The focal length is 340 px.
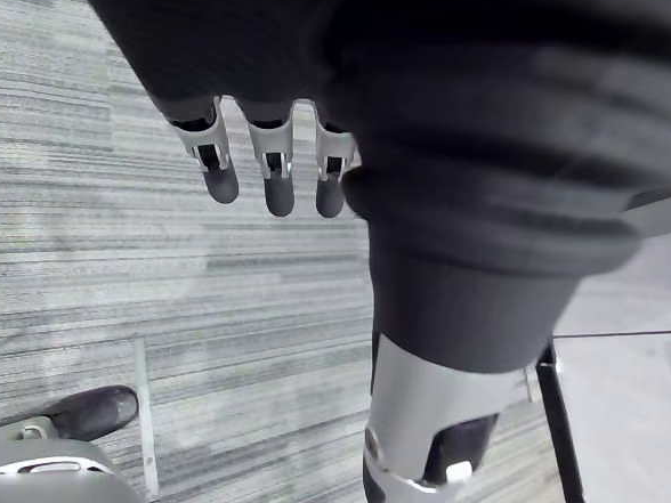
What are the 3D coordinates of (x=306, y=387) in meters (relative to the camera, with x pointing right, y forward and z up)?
(-0.055, 0.647, -0.257)

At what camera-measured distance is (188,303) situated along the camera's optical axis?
587 mm

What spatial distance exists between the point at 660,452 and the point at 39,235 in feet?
4.448

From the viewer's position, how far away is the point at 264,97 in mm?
94

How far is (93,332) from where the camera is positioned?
0.520m

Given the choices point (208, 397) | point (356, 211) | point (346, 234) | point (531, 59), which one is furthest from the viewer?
point (346, 234)

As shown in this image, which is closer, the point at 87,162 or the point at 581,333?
the point at 87,162

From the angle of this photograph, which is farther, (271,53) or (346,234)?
(346,234)

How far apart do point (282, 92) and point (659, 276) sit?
1.045 meters

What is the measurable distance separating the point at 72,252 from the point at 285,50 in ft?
1.990

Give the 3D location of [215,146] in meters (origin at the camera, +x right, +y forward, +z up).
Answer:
(-0.052, 0.151, 0.045)

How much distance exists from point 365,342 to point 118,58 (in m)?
0.697

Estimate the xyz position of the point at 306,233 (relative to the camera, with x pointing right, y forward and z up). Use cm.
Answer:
(-6.0, 70.9, 3.8)

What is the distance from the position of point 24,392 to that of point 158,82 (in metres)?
0.590

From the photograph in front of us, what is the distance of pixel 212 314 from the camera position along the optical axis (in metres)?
0.599

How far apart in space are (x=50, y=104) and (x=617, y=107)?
2.428ft

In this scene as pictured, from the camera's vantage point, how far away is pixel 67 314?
1.682ft

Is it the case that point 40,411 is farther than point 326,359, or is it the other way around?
point 326,359

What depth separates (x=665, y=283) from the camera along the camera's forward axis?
77.4 cm

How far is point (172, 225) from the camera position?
1.971 ft

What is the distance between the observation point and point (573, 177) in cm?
4.7

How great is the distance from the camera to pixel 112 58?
2.003ft

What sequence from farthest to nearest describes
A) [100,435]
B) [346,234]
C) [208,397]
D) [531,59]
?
[346,234]
[208,397]
[100,435]
[531,59]
